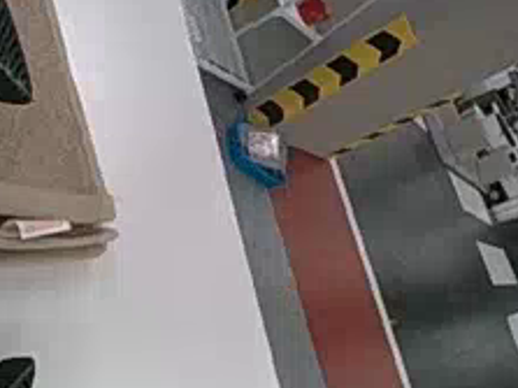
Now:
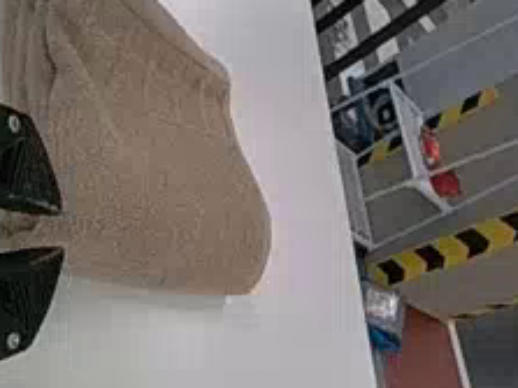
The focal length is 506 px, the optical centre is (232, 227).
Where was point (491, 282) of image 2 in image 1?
[363, 111]
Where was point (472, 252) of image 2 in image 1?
[344, 79]
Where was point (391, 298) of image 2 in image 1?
[272, 137]
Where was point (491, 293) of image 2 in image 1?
[365, 123]
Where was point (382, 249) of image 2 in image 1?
[260, 91]
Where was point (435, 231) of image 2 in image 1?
[309, 63]
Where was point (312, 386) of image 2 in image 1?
[129, 97]
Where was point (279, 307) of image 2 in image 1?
[82, 17]
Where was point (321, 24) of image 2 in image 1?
out of view
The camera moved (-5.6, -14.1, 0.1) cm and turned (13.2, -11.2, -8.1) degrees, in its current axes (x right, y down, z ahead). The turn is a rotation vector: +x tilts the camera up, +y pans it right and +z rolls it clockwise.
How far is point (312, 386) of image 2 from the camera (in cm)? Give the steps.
Same point in image 1: (129, 97)
Lens distortion: small
Without the rotation = (129, 97) rotated by (-13.2, 11.2, 8.1) degrees = (241, 212)
Disparity in y = 212 - 386 = -174 px
Pixels from centre = 212 - 227 = -15 px
Depth = (focal length * move down - pixels from centre * move ahead) / disparity = (506 * (-14.1) - (-15) * 0.1) / (-174) = (-7134.6 - (-1.5)) / (-174) = -7133.1 / (-174) = 41.0 cm
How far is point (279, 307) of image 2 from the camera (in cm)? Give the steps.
Same point in image 1: (82, 17)
Lens distortion: small
Without the rotation = (82, 17) rotated by (-13.2, 11.2, 8.1) degrees = (211, 138)
Disparity in y = 138 - 307 = -169 px
Pixels from centre = 138 - 227 = -89 px
Depth = (focal length * move down - pixels from centre * move ahead) / disparity = (506 * (-14.1) - (-89) * 0.1) / (-169) = (-7134.6 - (-8.9)) / (-169) = -7125.7 / (-169) = 42.2 cm
